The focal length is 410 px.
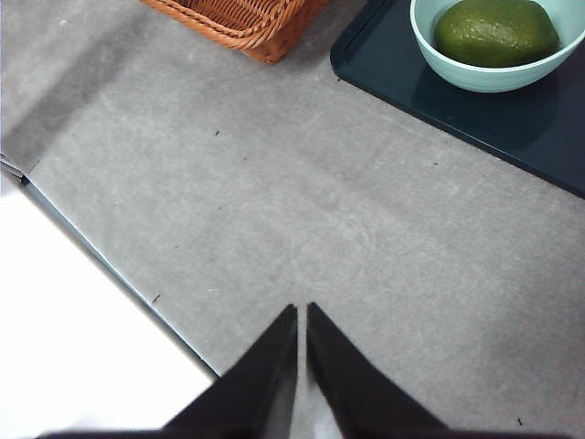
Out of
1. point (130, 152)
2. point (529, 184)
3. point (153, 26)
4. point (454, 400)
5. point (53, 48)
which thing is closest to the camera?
point (454, 400)

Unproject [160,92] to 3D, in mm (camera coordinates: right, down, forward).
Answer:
(-142, -128, 423)

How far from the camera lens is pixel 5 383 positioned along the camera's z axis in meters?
0.35

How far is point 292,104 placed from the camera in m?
0.37

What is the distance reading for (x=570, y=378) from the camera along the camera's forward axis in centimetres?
24.8

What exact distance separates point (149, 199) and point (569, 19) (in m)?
0.36

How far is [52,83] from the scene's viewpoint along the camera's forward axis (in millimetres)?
474

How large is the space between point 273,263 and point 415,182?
126mm

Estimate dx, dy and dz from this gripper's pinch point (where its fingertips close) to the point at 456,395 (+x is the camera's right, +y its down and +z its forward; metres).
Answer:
(0.098, 0.082, 0.138)

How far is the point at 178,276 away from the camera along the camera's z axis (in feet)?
1.13

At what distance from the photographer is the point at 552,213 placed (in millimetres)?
282

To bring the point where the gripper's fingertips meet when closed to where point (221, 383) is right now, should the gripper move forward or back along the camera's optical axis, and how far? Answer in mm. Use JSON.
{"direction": "back", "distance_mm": 44}

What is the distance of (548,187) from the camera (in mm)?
289

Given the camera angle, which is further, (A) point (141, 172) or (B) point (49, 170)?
(B) point (49, 170)

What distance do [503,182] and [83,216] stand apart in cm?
36.6

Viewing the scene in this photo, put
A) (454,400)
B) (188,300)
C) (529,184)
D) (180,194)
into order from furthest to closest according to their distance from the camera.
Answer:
(180,194) > (188,300) > (529,184) > (454,400)

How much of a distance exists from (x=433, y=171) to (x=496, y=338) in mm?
126

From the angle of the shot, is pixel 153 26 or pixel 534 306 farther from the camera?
pixel 153 26

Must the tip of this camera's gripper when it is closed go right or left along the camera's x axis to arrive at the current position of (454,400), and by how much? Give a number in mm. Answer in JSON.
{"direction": "right", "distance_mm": 96}

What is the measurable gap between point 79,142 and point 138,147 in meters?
0.08

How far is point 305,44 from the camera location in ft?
1.29

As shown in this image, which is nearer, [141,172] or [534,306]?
[534,306]

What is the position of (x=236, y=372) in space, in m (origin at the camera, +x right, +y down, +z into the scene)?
(-0.013, 0.031, 0.083)

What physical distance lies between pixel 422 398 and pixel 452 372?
0.03m

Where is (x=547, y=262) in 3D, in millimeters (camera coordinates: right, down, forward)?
(163, 29, 273)

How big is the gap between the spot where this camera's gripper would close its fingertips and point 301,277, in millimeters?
190

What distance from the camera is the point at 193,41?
43.6cm
